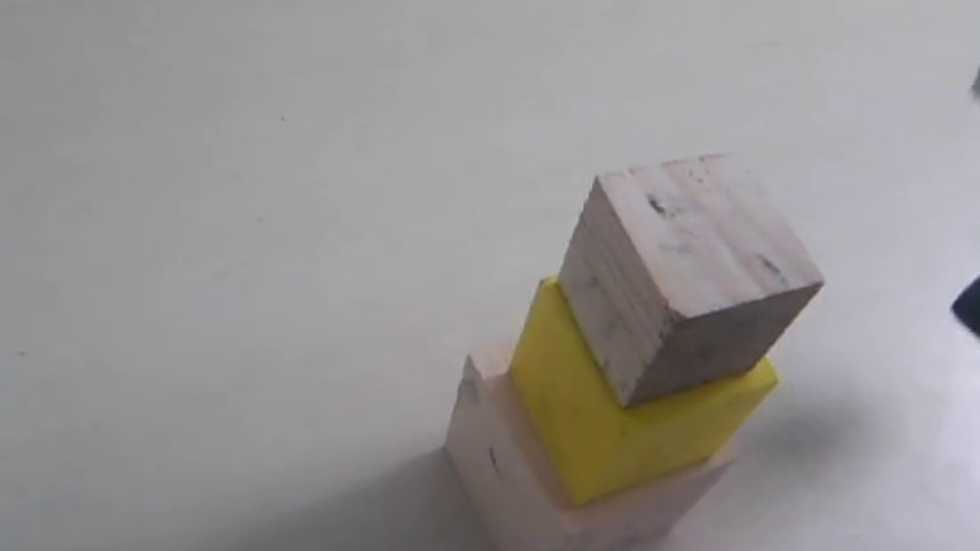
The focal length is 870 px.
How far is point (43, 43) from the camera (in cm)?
47.5
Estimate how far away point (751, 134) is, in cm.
56.2
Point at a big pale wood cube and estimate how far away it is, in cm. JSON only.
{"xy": [500, 457], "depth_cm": 33.7}
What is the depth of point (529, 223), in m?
0.483
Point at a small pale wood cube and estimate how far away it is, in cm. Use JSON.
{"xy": [685, 276], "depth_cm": 23.0}
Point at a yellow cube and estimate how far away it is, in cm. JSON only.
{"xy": [607, 448], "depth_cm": 27.0}
